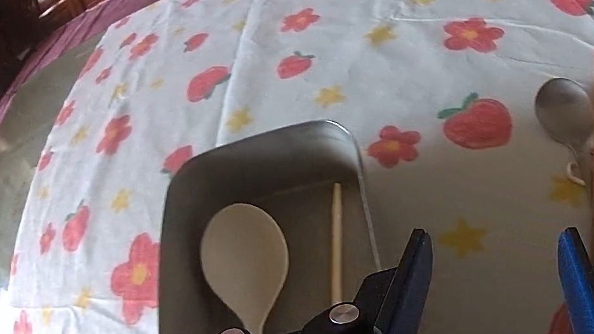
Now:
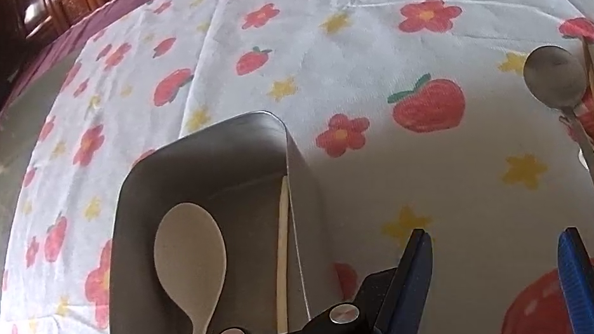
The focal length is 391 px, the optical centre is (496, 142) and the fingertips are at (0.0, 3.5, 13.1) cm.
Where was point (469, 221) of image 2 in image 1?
[519, 234]
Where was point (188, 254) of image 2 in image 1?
[243, 256]
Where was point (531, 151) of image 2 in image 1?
[574, 171]
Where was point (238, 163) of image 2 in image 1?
[299, 169]
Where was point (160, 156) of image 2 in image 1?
[214, 155]
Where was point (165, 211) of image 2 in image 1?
[216, 211]
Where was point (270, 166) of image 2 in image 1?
[327, 173]
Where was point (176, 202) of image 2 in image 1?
[229, 203]
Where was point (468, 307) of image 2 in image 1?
[517, 311]
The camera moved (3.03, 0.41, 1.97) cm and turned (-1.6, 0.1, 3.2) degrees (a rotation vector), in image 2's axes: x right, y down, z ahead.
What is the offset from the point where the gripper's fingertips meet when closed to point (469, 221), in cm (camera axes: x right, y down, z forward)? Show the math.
In image 1: (519, 234)
Lens distortion: small
Corrected for the turn = (519, 234) rotated by (1.6, -0.1, -3.2) degrees = (523, 221)
Parallax in x = 523 - 469 = 54 px
Pixels from centre = 523 - 496 = 27 px
Depth = (focal length * move right - pixels from centre * move ahead) / parallax = (391 * 3.03 - 27 * 1.97) / 54 = (1184.73 - 53.19) / 54 = 1131.54 / 54 = 21.0 cm
Right of the camera = (x - centre x) * depth / focal length = (469 - 496) * 21.0 / 391 = -1.5 cm
Down from the camera = (y - centre y) * depth / focal length = (221 - 142) * 21.0 / 391 = 4.2 cm
Offset = (right, down, depth) - fingertips = (-1.5, 4.2, 21.0) - (0.0, 3.5, 13.1) = (-1.5, 0.7, 7.9) cm
Would the fingertips close on that exact spot? no
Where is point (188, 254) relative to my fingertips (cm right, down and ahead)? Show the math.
In image 1: (243, 256)
Lens distortion: too large to triangulate
Depth by eye: about 15.7 cm
Right of the camera: about -16.7 cm
Down from the camera: about 6.1 cm
Offset = (right, down, depth) - fingertips = (-16.7, 6.1, 15.7) - (0.0, 3.5, 13.1) = (-16.7, 2.6, 2.6) cm
Would the fingertips close on that exact spot? no
